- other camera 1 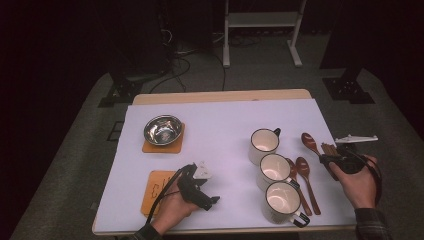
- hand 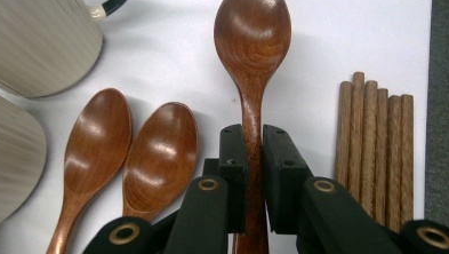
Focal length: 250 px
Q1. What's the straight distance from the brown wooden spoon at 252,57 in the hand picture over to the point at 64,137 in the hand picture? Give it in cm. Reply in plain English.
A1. Going straight from the brown wooden spoon at 252,57 in the hand picture to the point at 64,137 in the hand picture covers 14.1 cm.

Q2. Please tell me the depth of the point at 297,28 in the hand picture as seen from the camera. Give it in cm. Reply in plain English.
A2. From the lens, the point at 297,28 in the hand picture is about 19.2 cm away.

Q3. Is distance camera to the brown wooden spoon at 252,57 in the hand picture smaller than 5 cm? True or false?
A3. False.

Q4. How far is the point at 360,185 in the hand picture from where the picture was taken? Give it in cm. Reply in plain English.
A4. The picture puts the point at 360,185 in the hand picture at a depth of 13.8 cm.

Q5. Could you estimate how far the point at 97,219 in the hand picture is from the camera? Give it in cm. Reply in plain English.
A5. The camera is separated from the point at 97,219 in the hand picture by 14.7 cm.

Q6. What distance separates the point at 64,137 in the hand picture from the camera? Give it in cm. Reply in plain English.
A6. The z-distance from the camera to the point at 64,137 in the hand picture is 17.1 cm.

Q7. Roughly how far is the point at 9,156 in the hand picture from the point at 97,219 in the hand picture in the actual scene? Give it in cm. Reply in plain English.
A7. Measured in 3D, the distance from the point at 9,156 in the hand picture to the point at 97,219 in the hand picture is 5.8 cm.

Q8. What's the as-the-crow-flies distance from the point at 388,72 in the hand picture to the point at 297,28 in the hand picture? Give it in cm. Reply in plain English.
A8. The vector from the point at 388,72 in the hand picture to the point at 297,28 in the hand picture has a length of 7.3 cm.

